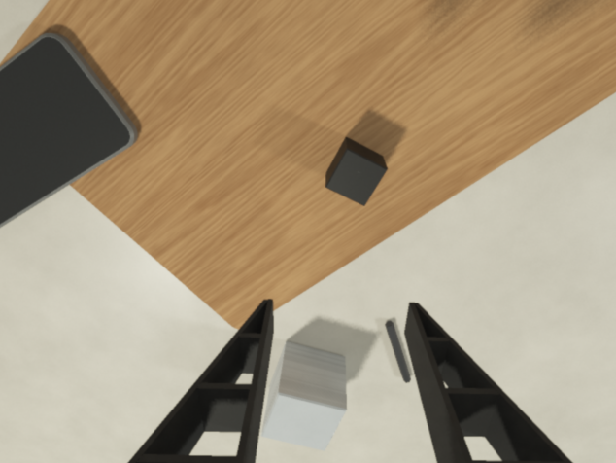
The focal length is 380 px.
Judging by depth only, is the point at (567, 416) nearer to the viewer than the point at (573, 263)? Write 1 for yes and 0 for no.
0
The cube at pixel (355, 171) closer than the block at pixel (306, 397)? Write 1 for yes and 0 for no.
1
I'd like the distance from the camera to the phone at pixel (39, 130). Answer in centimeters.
25.5 cm
